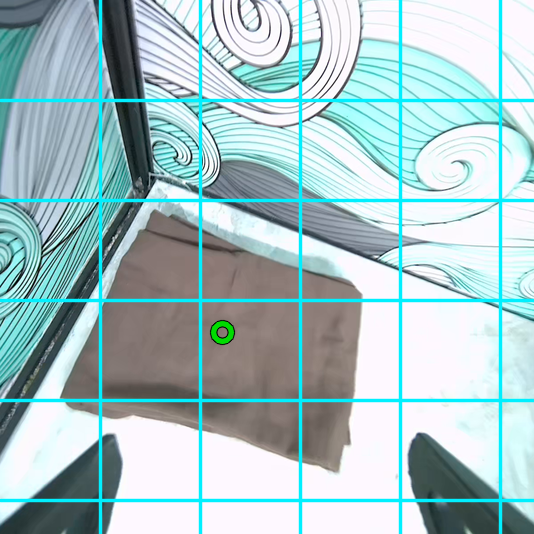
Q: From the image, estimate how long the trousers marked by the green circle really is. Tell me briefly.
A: Probably 13.1 inches.
